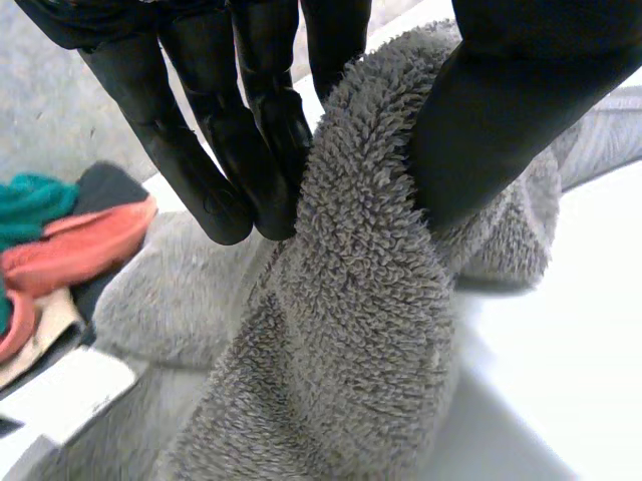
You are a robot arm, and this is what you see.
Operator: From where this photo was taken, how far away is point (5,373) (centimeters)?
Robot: From the lens, point (5,373) is about 28.1 cm away.
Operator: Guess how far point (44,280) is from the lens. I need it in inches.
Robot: The depth of point (44,280) is 12.9 in.
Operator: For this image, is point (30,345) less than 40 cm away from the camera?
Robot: yes
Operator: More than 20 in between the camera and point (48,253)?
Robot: no
